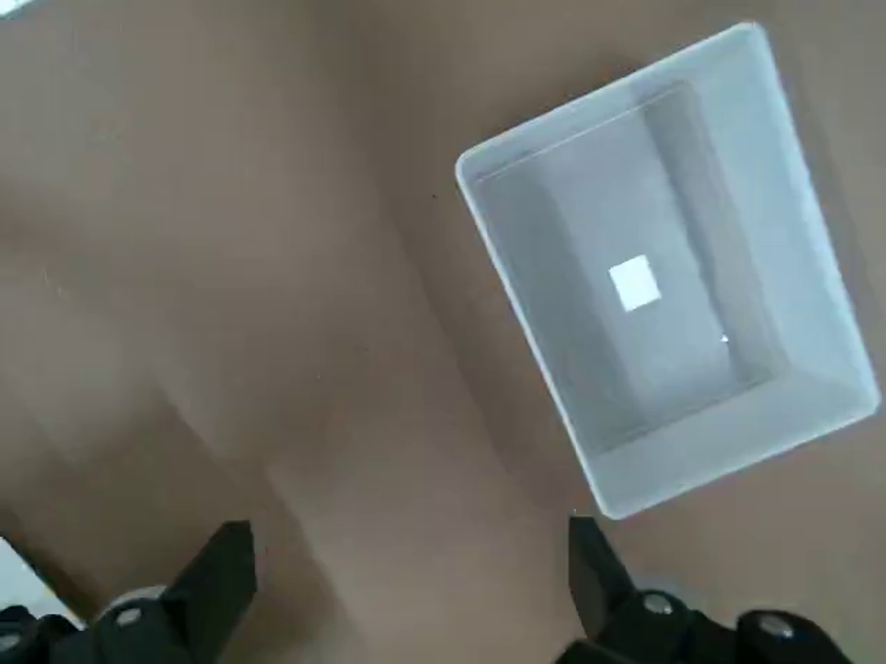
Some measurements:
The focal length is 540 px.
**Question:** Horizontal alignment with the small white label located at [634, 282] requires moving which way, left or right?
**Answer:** right

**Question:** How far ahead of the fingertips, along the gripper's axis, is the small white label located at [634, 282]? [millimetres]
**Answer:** 358 millimeters

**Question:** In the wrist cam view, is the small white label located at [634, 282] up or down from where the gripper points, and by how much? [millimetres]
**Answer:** 62 millimeters up

